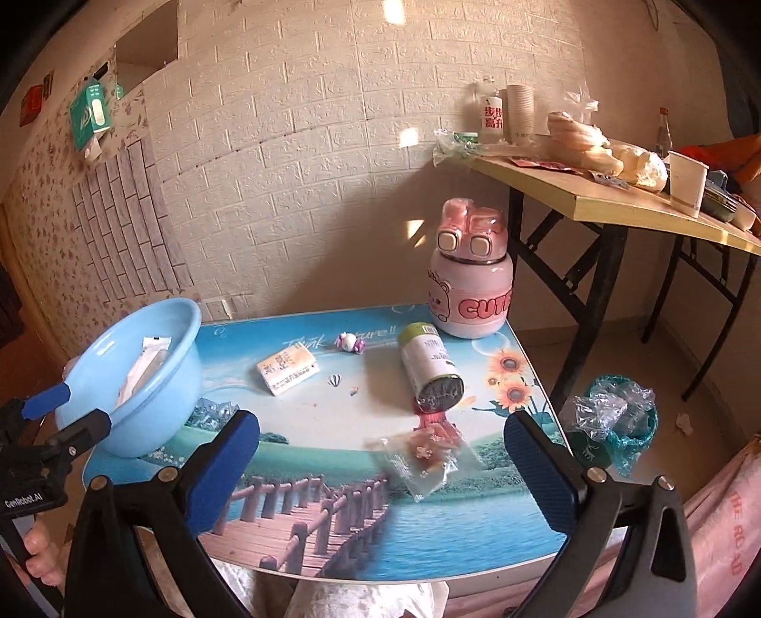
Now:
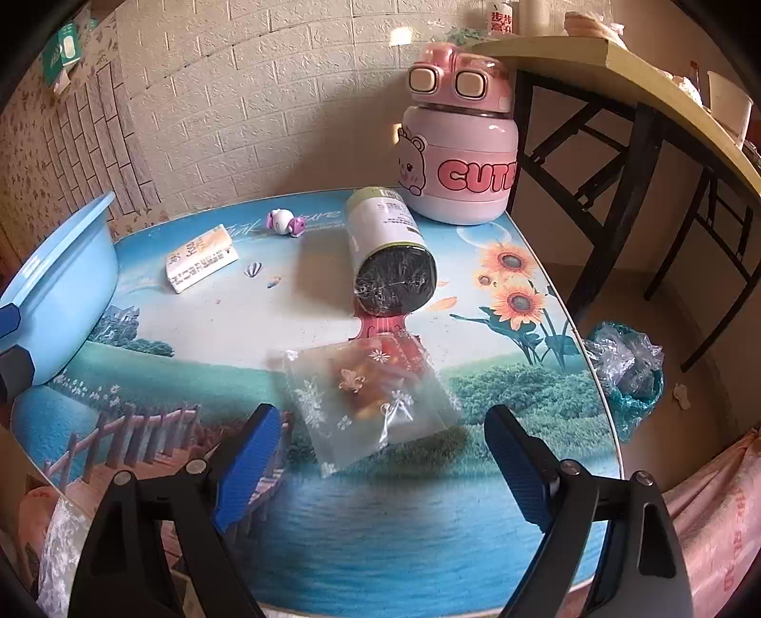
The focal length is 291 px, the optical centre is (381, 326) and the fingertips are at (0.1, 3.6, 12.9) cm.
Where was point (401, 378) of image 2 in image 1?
[449, 449]
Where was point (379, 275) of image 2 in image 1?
[432, 392]
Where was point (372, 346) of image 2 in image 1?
[430, 432]
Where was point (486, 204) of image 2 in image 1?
[492, 323]
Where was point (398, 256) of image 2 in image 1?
[443, 381]
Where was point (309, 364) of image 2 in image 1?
[396, 445]
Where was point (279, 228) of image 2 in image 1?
[347, 348]
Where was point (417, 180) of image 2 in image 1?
[444, 311]
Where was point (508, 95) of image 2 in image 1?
[505, 240]
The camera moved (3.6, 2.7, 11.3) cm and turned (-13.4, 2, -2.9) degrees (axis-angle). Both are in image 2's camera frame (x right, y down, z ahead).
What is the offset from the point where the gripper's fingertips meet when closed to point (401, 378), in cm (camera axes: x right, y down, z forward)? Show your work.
Match in image 1: (449, 449)
Lens distortion: too large to triangulate
Depth by eye ≈ 12.8 cm
Right of the camera = (x - centre x) * depth / focal length = (401 - 381) * 12.8 / 291 = 0.9 cm
Down from the camera = (y - centre y) * depth / focal length = (378 - 326) * 12.8 / 291 = 2.3 cm
Offset = (right, down, depth) - fingertips = (0.9, 2.3, 12.8) - (0.1, 3.6, 12.9) = (0.8, -1.3, -0.1) cm
Is that point where the fingertips would close? maybe
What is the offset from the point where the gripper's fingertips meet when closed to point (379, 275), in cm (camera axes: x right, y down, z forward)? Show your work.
Match in image 1: (432, 392)
Lens distortion: too large to triangulate
Depth by eye ≈ 14.5 cm
Right of the camera = (x - centre x) * depth / focal length = (379 - 381) * 14.5 / 291 = -0.1 cm
Down from the camera = (y - centre y) * depth / focal length = (275 - 326) * 14.5 / 291 = -2.5 cm
Offset = (right, down, depth) - fingertips = (-0.1, -2.5, 14.5) - (0.1, 3.6, 12.9) = (-0.2, -6.1, 1.6) cm
Is that point where the fingertips would close? no
